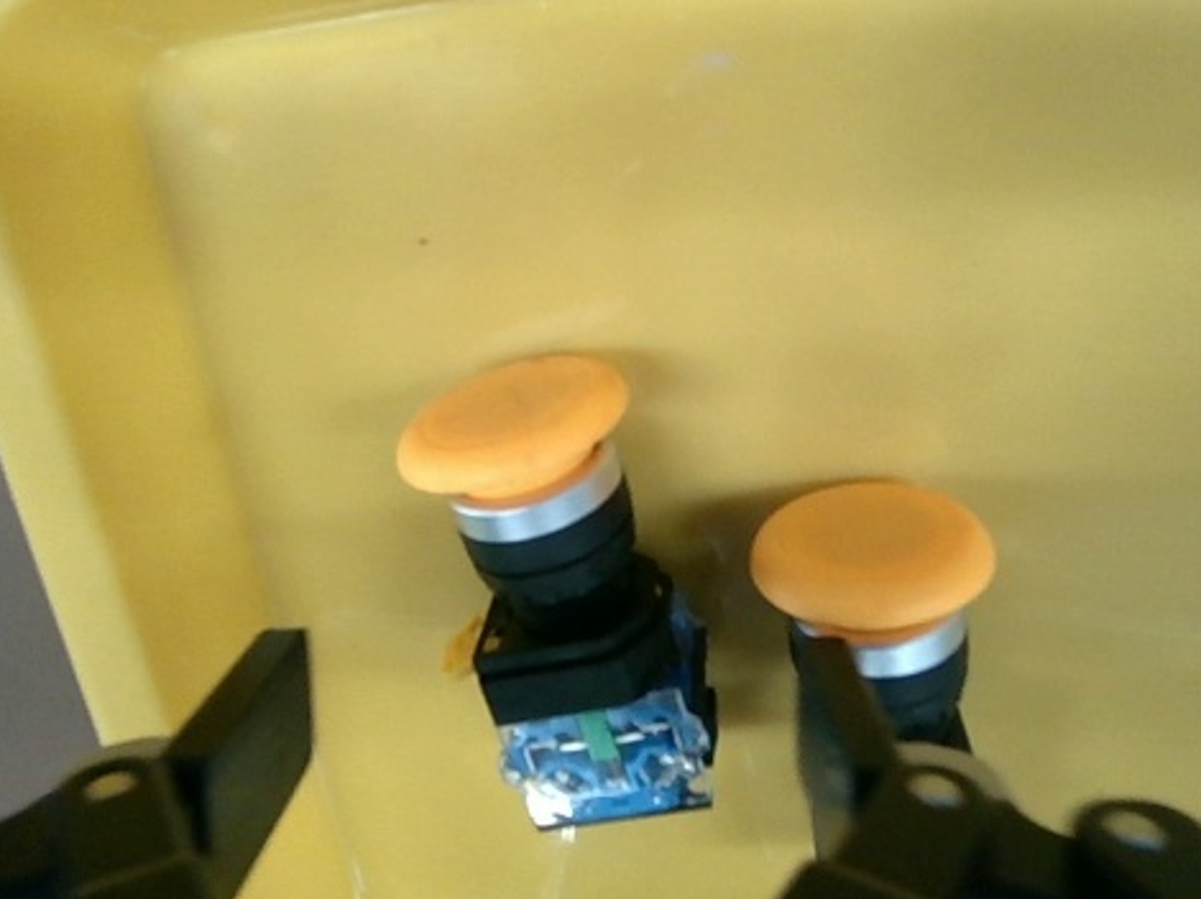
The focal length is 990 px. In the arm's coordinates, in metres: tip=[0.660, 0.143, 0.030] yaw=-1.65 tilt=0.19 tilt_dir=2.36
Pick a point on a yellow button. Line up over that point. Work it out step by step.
Yellow button: pixel (571, 586)
Going straight down, the gripper lands at: (562, 670)
Gap right in the picture ≈ 0.002 m
Gap up in the picture ≈ 0.016 m
Picture right, in the arm's axes = (cos(yaw), sin(yaw)) = (cos(-1.65), sin(-1.65)) = (-0.079, -0.997)
Picture up, in the arm's axes = (-sin(yaw), cos(yaw)) = (0.997, -0.079)
Move = gap right × picture right + gap up × picture up = 0.002 × (-0.079, -0.997) + 0.016 × (0.997, -0.079) = (0.016, -0.003) m
New position = tip + move = (0.660, 0.143) + (0.016, -0.003) = (0.676, 0.140) m
Length of the move = √(0.016² + (-0.003)²) = 0.016 m
Lined up before moving (within 0.02 m)? 0.016 < 0.02, so yes
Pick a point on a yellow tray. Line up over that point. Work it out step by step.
Yellow tray: pixel (954, 77)
Going straight down, the gripper lands at: (562, 670)
Gap right in the picture ≈ 0.062 m
Gap up in the picture ≈ 0.095 m
Picture right, in the arm's axes = (cos(yaw), sin(yaw)) = (cos(-1.65), sin(-1.65)) = (-0.079, -0.997)
Picture up, in the arm's axes = (-sin(yaw), cos(yaw)) = (0.997, -0.079)
Move = gap right × picture right + gap up × picture up = 0.062 × (-0.079, -0.997) + 0.095 × (0.997, -0.079) = (0.090, -0.069) m
New position = tip + move = (0.660, 0.143) + (0.090, -0.069) = (0.750, 0.074) m
Length of the move = √(0.090² + (-0.069)²) = 0.113 m
Lined up before moving (within 0.02 m)? 0.113 ≥ 0.02, so no
